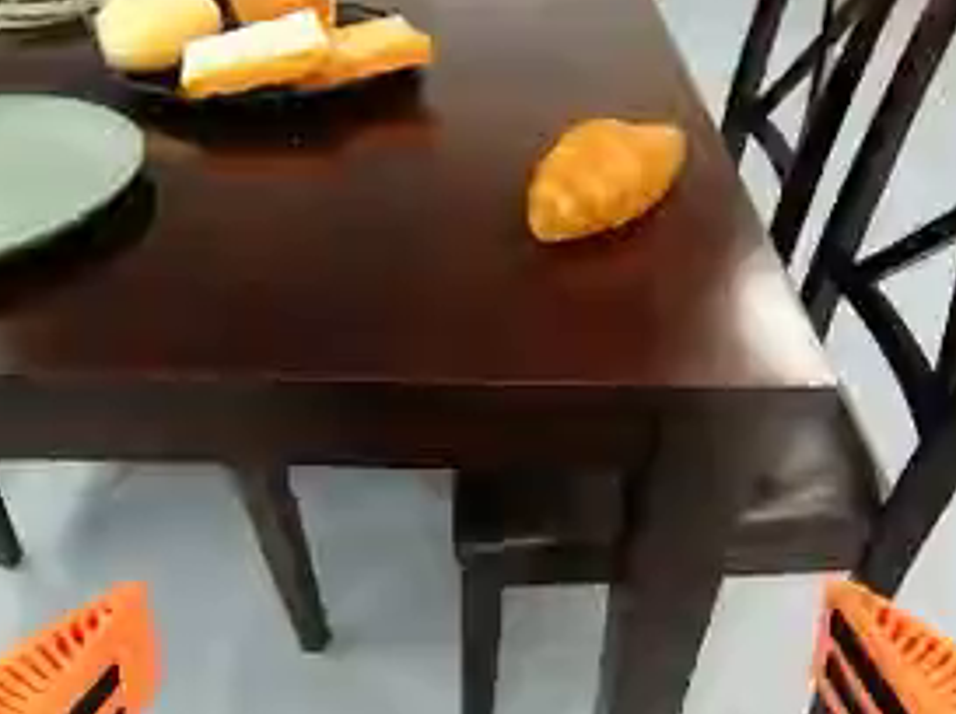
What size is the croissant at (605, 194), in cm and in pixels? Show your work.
Real size: about 7.3 cm
Opposite edges: (605, 117), (605, 236)
Size in the image = 236 - 117 = 119 px
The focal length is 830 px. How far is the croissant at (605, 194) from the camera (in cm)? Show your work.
Depth = focal length * real size / size in the image = 830 * 7.3 / 119 = 50.9 cm
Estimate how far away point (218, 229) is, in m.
0.484
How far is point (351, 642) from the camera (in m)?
1.140
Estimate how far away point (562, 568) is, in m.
0.757
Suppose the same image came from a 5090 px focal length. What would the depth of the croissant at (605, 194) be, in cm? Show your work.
Depth = focal length * real size / size in the image = 5090 * 7.3 / 119 = 312.2 cm
